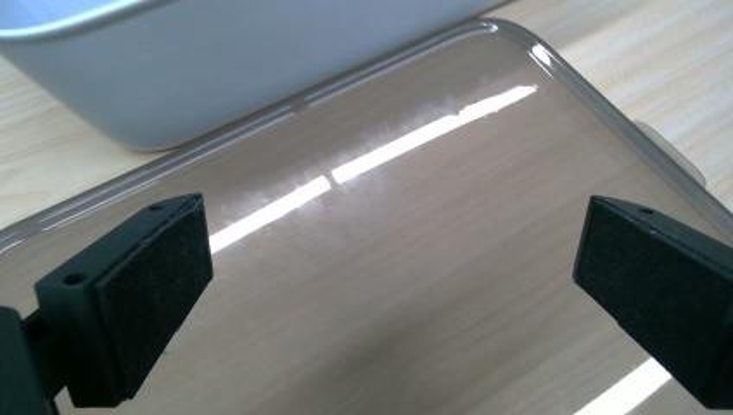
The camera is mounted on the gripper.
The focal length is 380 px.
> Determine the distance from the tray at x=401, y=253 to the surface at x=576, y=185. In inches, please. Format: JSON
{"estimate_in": 3.5}
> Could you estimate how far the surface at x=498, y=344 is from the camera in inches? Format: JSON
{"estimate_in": 5.8}
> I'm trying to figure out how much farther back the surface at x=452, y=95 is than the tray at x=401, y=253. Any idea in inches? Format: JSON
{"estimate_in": 1.3}
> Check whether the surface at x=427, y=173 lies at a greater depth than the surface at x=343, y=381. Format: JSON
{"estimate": true}
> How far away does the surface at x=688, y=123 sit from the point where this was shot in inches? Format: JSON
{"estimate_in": 7.3}
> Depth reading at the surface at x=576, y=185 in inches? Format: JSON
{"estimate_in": 6.8}
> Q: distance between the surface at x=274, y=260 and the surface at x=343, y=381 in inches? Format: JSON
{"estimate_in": 2.3}
